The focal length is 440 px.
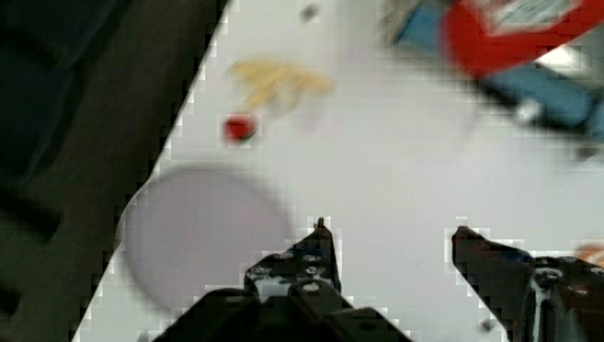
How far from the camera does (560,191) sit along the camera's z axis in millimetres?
560

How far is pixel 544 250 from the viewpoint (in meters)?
0.546

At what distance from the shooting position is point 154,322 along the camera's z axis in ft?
1.684

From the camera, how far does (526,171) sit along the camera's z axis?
558mm

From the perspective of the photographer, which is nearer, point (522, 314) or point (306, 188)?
point (522, 314)

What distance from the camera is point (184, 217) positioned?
51.8 centimetres

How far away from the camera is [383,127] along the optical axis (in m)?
0.549

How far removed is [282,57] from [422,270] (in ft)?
1.023

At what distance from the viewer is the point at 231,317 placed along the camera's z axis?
0.315 feet

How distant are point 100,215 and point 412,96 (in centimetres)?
112.1

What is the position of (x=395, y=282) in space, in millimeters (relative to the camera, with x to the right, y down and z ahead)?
(105, 142, 535)

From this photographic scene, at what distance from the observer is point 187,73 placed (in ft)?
4.470

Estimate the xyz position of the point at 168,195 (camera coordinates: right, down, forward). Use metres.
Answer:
(-0.166, 0.035, 0.518)

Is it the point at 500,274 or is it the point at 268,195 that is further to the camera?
the point at 268,195

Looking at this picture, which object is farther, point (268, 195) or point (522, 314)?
point (268, 195)

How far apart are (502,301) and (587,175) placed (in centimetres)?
51.7

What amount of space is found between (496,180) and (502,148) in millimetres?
41

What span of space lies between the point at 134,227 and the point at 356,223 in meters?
0.263

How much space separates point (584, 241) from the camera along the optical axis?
1.801 ft

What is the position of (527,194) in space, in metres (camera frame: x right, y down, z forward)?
(0.275, 0.036, 0.555)

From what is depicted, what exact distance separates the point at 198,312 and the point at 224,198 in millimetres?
436
